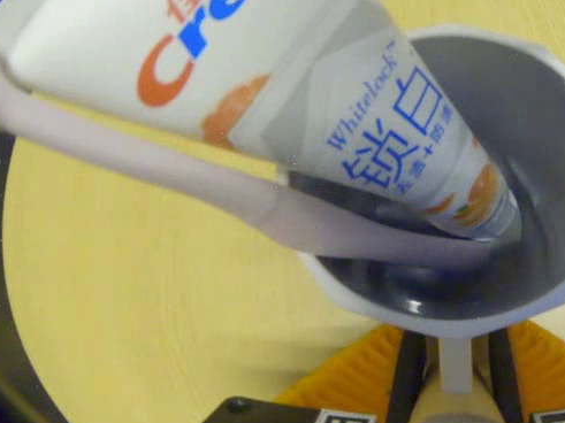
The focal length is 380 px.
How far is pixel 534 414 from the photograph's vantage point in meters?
0.06

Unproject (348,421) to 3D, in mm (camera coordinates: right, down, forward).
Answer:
(9, 59, 77)

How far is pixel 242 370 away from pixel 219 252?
76mm

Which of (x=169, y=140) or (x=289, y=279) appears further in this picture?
(x=169, y=140)

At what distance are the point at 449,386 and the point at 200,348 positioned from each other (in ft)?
0.53

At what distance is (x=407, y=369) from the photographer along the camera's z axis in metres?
0.10

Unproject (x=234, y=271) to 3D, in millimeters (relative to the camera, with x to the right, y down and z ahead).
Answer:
(-29, 37, 203)

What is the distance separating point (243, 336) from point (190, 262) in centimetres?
5.6

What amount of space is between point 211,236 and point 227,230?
0.01m

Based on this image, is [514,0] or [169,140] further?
[169,140]

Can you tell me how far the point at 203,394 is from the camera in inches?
8.05

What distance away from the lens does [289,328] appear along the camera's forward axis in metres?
0.18

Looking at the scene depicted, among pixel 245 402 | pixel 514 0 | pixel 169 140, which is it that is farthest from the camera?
pixel 169 140

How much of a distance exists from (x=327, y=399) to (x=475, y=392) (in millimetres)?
40

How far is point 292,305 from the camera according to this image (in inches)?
7.31

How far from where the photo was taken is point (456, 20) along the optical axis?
0.562 feet

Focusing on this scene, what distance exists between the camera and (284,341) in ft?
0.61

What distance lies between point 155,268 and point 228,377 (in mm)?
85

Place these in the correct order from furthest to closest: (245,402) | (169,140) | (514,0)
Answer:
(169,140) → (514,0) → (245,402)

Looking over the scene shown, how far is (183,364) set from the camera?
213mm

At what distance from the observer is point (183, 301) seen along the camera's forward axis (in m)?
0.22

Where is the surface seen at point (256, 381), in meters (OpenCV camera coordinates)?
(-0.026, 0.106, 0.189)
